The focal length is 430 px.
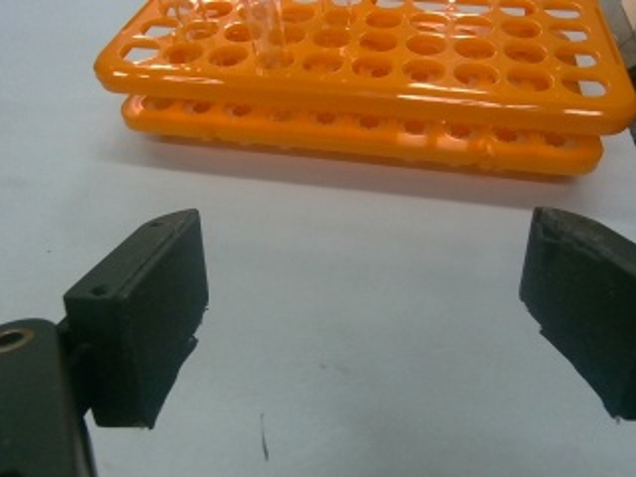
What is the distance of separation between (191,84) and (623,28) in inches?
80.52

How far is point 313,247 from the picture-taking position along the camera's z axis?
0.19m

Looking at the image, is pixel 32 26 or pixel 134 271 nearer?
pixel 134 271

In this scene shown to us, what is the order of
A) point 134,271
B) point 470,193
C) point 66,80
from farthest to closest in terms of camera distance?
1. point 66,80
2. point 470,193
3. point 134,271

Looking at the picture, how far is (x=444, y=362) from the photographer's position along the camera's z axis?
0.514ft

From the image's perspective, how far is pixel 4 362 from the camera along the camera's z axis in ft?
0.20

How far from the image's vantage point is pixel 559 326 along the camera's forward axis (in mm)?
87

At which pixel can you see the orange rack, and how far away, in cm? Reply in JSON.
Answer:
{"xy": [380, 68], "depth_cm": 19.6}

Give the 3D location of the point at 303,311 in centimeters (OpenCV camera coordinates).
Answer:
(-0.6, 2.9, 17.3)

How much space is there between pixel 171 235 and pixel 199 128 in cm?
14.3

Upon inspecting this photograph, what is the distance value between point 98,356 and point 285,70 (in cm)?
15.5

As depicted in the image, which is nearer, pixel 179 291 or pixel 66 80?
pixel 179 291

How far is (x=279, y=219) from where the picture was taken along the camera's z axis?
0.20 meters

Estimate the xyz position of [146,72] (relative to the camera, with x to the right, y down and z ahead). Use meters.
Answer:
(-0.079, -0.077, 0.201)

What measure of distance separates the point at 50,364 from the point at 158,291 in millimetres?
21

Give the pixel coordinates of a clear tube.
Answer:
(259, 24)

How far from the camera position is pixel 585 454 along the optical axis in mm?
136

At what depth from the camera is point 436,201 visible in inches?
8.12

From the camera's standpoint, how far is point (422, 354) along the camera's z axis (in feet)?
0.52
